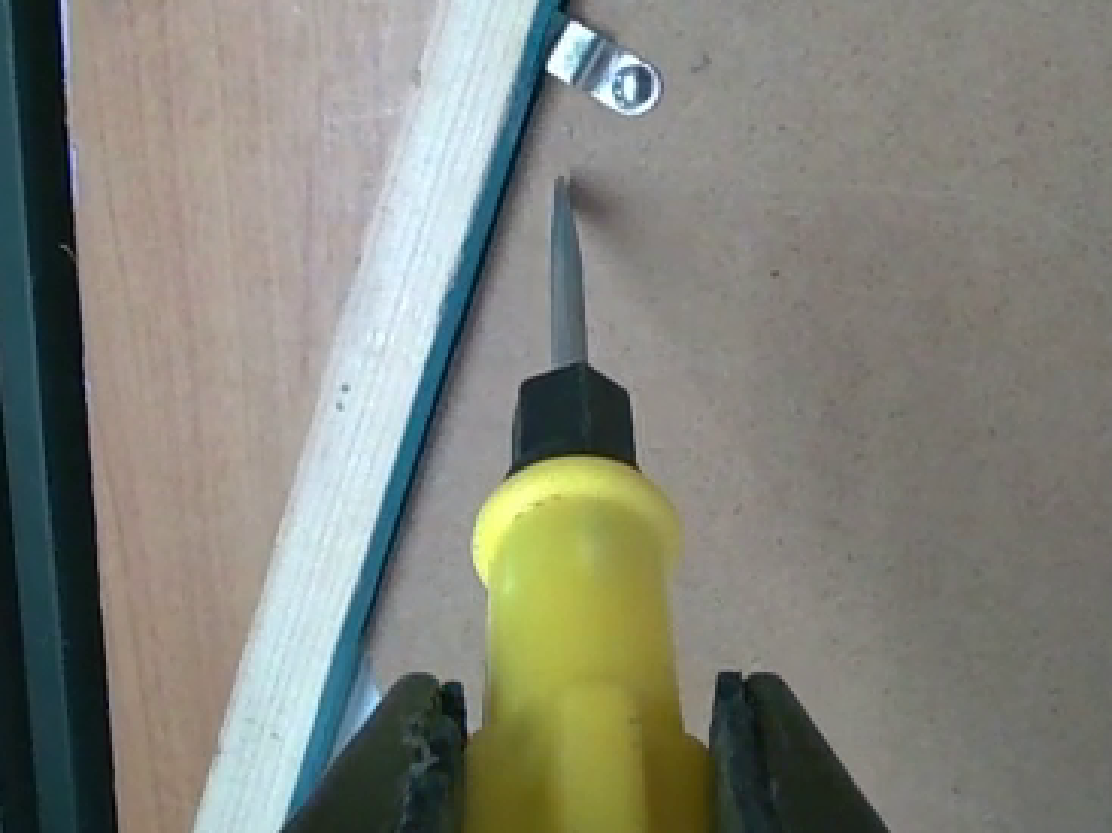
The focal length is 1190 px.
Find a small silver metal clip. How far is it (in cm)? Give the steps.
Pixel: (610, 71)
Edges: (556, 43), (659, 102)
Apparent size = √((659 - 556)² + (102 - 43)²) = 119 px
Physical size ≈ 1.7 cm
Depth = focal length · physical size / apparent size = 1190 · 1.7 / 119 = 17.0 cm
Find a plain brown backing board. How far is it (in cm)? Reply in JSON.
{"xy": [1055, 349], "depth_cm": 16.0}
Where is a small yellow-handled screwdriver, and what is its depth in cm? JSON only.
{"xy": [565, 595], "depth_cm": 9.8}
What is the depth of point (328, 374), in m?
0.187
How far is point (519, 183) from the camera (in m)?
0.177
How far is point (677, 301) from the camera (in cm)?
17.4
